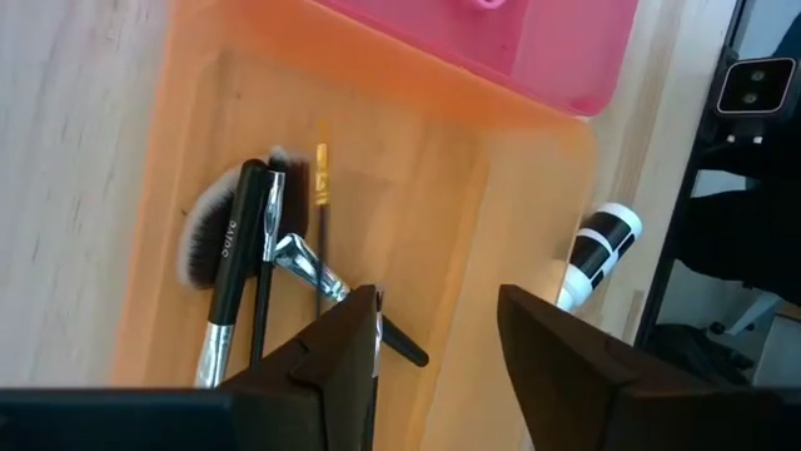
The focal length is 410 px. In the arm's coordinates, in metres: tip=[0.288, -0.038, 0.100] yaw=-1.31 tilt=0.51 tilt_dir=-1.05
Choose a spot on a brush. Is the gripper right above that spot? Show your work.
Brush: at (238, 246)
Spot straight below the gripper: (320, 225)
Error right in the image ≈ -0.040 m
Error up in the image ≈ -0.002 m
Image right, in the arm's axes = (cos(yaw), sin(yaw)) = (cos(-1.31), sin(-1.31)) = (0.258, -0.966)
Image up, in the arm's axes = (-sin(yaw), cos(yaw)) = (0.966, 0.258)
Move = error right · image right + error up · image up = -0.040 · (0.258, -0.966) + (-0.002) · (0.966, 0.258) = (-0.012, 0.038) m
Target = tip + move = (0.288, -0.038) + (-0.012, 0.038) = (0.276, 0.000) m
Length of the move = √((-0.012)² + 0.038²) = 0.040 m
Lined up (within 0.02 m)? 0.040 ≥ 0.02, so no
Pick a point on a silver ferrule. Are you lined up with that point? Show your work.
Silver ferrule: at (215, 352)
Spot straight below the gripper: (320, 225)
Error right in the image ≈ -0.054 m
Error up in the image ≈ -0.050 m
Image right, in the arm's axes = (cos(yaw), sin(yaw)) = (cos(-1.31), sin(-1.31)) = (0.258, -0.966)
Image up, in the arm's axes = (-sin(yaw), cos(yaw)) = (0.966, 0.258)
Move = error right · image right + error up · image up = -0.054 · (0.258, -0.966) + (-0.050) · (0.966, 0.258) = (-0.062, 0.039) m
Target = tip + move = (0.288, -0.038) + (-0.062, 0.039) = (0.226, 0.001) m
Length of the move = √((-0.062)² + 0.039²) = 0.073 m
Lined up (within 0.02 m)? 0.073 ≥ 0.02, so no
